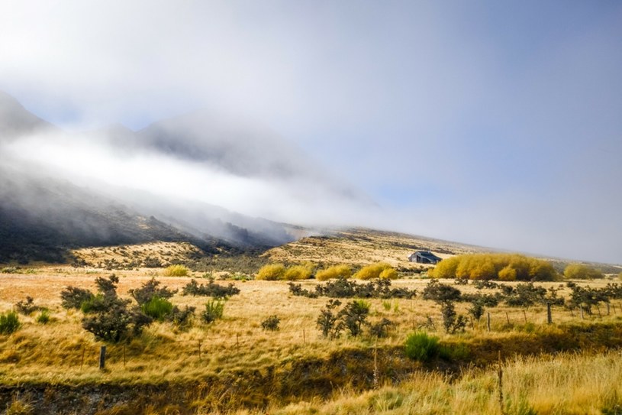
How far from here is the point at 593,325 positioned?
18.9 meters

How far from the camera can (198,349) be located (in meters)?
12.9

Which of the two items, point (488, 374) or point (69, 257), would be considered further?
point (69, 257)

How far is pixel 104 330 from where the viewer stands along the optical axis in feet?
42.6

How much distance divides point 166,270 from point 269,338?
46.6 metres

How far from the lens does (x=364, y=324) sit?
17047 millimetres

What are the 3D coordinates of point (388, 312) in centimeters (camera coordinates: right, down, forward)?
(550, 746, 2220)

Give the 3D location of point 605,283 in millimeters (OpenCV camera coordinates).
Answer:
(51975, 13330, 54938)

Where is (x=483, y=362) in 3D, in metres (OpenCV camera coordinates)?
(7.58, 6.81, 13.69)

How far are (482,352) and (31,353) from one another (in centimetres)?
1854

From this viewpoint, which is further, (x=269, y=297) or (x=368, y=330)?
(x=269, y=297)

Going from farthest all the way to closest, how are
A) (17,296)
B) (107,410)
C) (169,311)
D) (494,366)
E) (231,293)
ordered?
(231,293)
(17,296)
(169,311)
(494,366)
(107,410)

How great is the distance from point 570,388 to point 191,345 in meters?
12.6

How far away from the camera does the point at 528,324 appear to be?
1795 cm

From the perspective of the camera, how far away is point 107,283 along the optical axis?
2570 cm

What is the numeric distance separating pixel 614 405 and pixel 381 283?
35004mm

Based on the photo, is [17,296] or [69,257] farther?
[69,257]

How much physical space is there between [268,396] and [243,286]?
3013 cm

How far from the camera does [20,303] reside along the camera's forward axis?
1727cm

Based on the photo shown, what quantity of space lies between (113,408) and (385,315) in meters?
15.9

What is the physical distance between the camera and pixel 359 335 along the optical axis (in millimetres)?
15508

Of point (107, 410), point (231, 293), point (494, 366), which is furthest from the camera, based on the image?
point (231, 293)

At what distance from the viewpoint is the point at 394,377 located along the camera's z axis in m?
12.0
